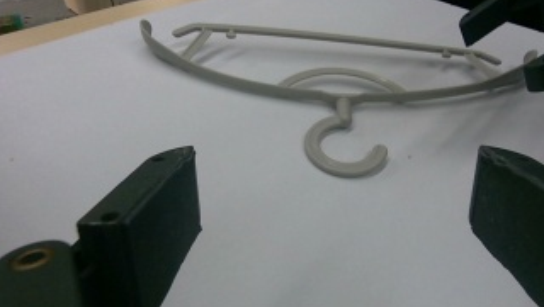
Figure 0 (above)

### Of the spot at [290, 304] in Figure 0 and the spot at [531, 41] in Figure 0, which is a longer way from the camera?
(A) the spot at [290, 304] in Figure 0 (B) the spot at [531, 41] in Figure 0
B

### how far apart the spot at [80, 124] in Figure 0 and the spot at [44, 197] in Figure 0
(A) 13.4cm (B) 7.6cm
B

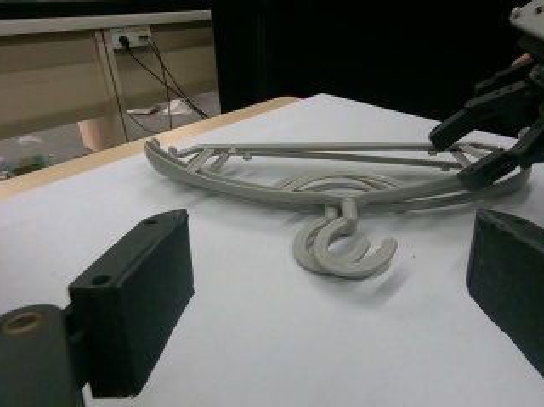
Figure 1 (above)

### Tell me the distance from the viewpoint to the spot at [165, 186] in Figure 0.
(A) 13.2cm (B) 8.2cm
B

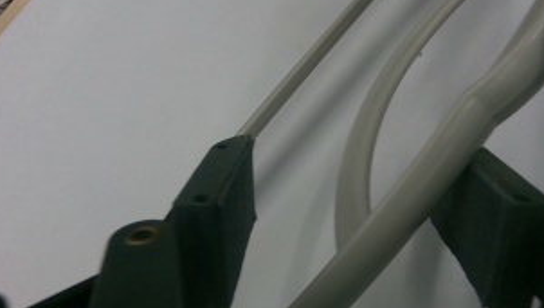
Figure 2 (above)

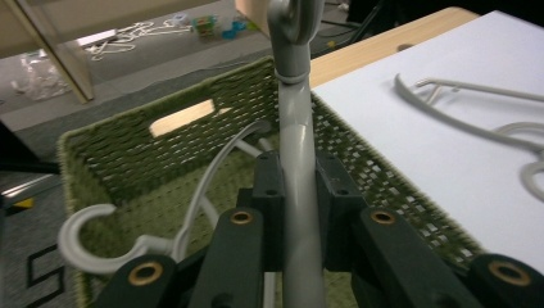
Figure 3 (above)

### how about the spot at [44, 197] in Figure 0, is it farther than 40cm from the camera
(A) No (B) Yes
A

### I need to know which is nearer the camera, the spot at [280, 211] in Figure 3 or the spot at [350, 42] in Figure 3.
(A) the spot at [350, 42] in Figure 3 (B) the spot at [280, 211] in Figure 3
B

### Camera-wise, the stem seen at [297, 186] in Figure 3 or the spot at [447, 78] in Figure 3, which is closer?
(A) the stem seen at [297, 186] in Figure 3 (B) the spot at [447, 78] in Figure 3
A

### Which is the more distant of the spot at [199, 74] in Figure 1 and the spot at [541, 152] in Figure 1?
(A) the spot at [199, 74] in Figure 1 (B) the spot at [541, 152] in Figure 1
A

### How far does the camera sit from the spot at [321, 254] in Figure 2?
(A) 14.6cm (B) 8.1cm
A

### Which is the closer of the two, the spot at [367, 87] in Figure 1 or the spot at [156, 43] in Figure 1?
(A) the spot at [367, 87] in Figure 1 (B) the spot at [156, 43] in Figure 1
A

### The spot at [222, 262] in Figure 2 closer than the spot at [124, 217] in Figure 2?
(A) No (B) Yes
B

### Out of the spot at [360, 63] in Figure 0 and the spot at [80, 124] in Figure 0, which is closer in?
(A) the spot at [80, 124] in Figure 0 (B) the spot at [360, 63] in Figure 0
A

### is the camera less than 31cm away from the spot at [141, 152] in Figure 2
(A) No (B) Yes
B

